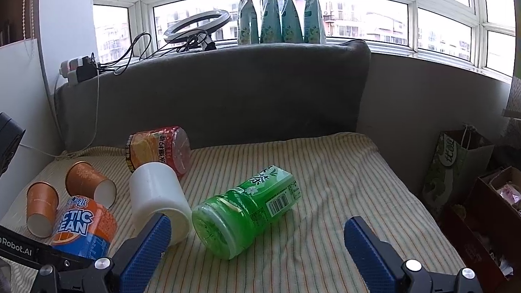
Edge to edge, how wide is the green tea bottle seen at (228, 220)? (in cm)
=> 5.4 cm
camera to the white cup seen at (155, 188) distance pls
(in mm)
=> 228 mm
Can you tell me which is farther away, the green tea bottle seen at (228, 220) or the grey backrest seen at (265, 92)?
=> the grey backrest
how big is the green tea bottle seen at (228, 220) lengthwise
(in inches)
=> 4.8 in
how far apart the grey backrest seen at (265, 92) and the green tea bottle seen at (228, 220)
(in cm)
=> 31.2 cm
